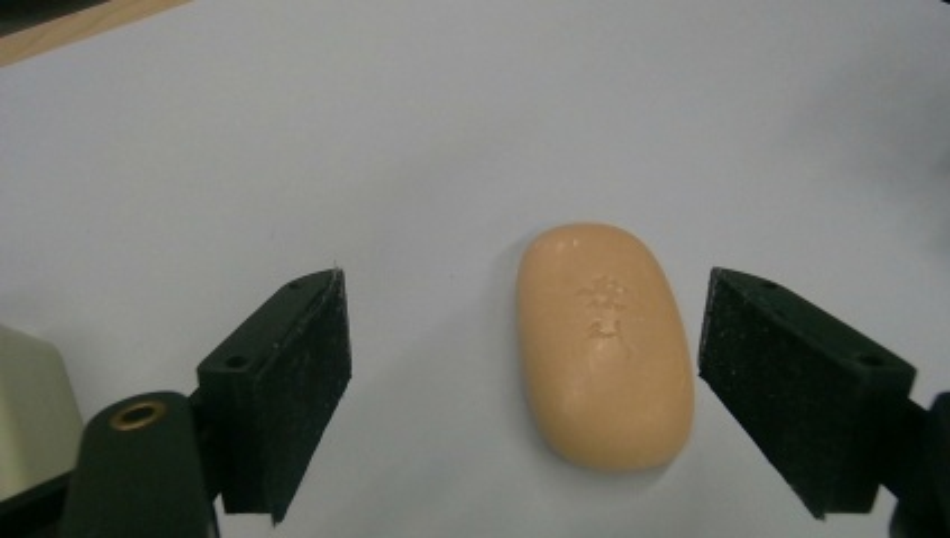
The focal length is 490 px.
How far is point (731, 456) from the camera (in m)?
0.163
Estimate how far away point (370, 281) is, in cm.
19.8
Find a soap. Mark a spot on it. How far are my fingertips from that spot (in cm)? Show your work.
Where the fingertips would meet: at (516, 301), depth ≈ 11.4 cm
Soap: at (601, 335), depth ≈ 16.0 cm
Ahead = object depth − fingertip depth = 16.0 − 11.4 = 4.6 cm
Right of the fingertips ≈ 3.2 cm
Down from the fingertips ≈ 1.4 cm
Straight-line distance = √(ahead² + right² + down²) = √(4.6² + 3.2² + 1.4²) = 5.8 cm
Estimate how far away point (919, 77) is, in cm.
26.9
